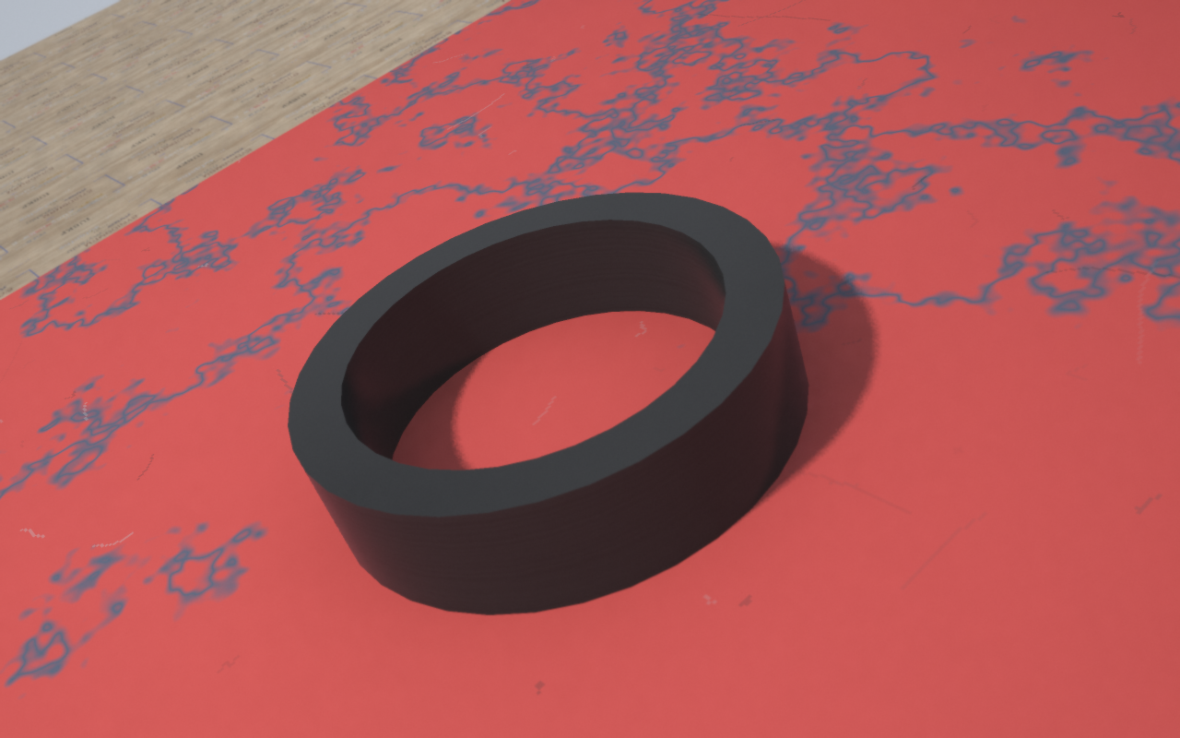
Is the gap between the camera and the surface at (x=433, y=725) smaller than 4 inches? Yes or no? No.
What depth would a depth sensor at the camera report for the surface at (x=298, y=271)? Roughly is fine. The camera is 13 inches from the surface at (x=298, y=271).
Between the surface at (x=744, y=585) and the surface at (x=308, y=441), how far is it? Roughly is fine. approx 3 inches
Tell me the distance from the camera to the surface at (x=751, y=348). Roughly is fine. 8 inches or so.
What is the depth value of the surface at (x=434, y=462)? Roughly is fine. Close to 10 inches.
